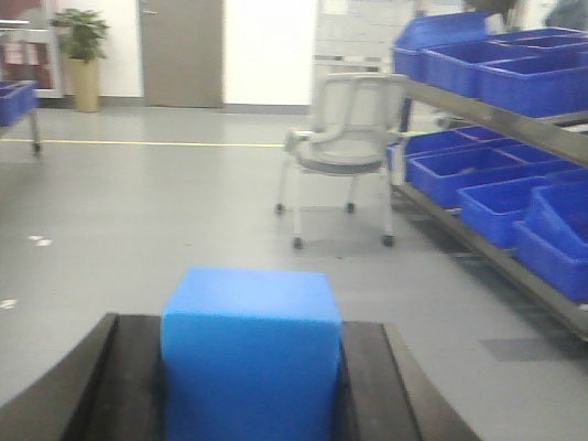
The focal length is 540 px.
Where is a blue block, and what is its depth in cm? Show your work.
Position in the image: (250, 336)
Edge pixels: (167, 367), (336, 377)
Span in the image = √((336 - 167)² + (377 - 367)²) = 169 px
Real span ≈ 3.2 cm
Depth = focal length × real span / span in the image = 540 × 3.2 / 169 = 10.2 cm
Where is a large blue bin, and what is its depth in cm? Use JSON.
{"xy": [494, 219], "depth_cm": 214.9}
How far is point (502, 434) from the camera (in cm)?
151.8
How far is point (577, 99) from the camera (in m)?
1.97
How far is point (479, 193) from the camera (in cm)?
238.5
